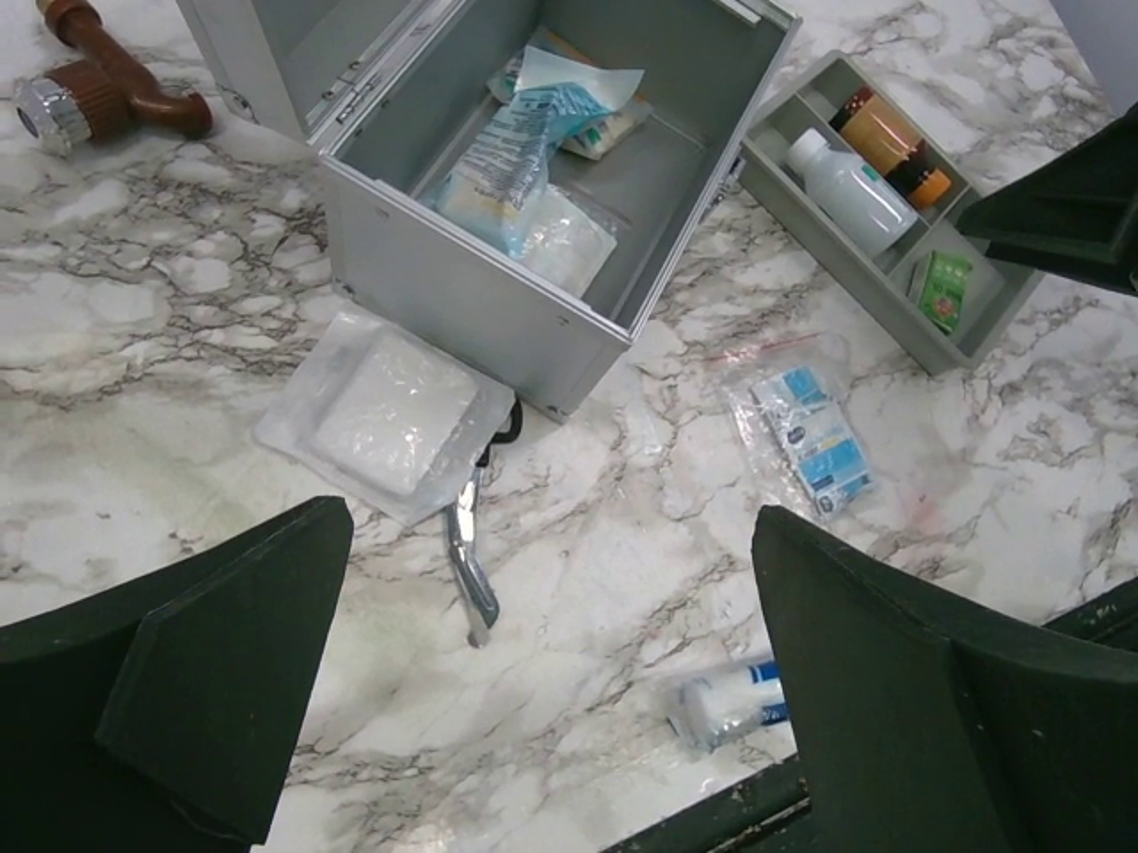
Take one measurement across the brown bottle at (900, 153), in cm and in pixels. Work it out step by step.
True size ~ 10.0 cm
Edge pixels: (846, 102), (943, 194)
Apparent size = sqrt((943 - 846)**2 + (194 - 102)**2) = 134 px
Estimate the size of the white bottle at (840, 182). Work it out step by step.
True size ~ 9.9 cm
Edge pixels: (798, 140), (897, 239)
Apparent size = sqrt((897 - 798)**2 + (239 - 140)**2) = 140 px
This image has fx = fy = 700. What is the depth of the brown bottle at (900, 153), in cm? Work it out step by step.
Depth = focal length * true size / apparent size = 700 * 10.0 / 134 = 52.2 cm
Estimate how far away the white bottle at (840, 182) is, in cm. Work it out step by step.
Depth = focal length * true size / apparent size = 700 * 9.9 / 140 = 49.5 cm
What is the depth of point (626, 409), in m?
0.43
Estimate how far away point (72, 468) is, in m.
0.34
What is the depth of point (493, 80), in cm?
44.9
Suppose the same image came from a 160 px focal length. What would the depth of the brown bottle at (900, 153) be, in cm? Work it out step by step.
Depth = focal length * true size / apparent size = 160 * 10.0 / 134 = 11.9 cm
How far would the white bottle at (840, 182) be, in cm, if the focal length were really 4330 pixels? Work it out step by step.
Depth = focal length * true size / apparent size = 4330 * 9.9 / 140 = 306.2 cm
